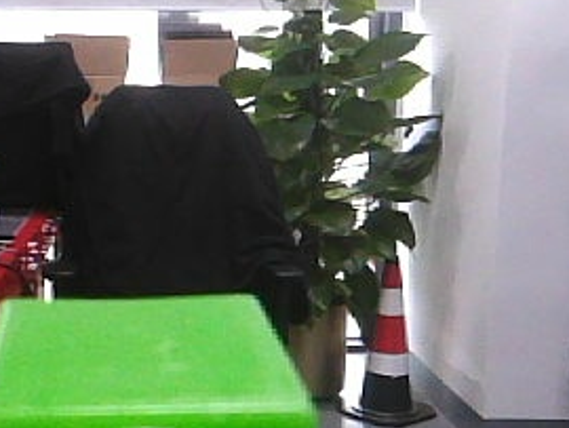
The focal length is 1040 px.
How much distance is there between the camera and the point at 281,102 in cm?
332.8

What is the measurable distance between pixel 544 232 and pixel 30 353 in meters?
3.002

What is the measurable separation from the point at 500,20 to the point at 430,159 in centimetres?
57.4

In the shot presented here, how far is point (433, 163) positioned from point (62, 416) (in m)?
3.409

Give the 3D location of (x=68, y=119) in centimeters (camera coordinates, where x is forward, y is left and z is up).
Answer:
(243.7, 51.1, 22.9)

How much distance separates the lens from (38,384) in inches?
3.62

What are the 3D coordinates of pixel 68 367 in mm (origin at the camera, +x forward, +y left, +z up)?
(96, 20, -15)

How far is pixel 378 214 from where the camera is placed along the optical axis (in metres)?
3.347

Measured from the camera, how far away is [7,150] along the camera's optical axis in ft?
8.065

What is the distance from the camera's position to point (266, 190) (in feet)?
8.724

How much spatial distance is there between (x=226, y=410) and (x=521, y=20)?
9.749 feet

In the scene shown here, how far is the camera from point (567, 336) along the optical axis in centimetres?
304.7

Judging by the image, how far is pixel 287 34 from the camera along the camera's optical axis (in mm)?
3377

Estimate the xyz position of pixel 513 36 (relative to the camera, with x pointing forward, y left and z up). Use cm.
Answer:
(294.9, -60.1, 47.3)

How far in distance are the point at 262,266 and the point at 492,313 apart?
0.798 metres

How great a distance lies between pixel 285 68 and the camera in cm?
337.0

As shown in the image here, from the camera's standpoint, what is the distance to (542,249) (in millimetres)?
3016

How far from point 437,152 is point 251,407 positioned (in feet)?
11.149
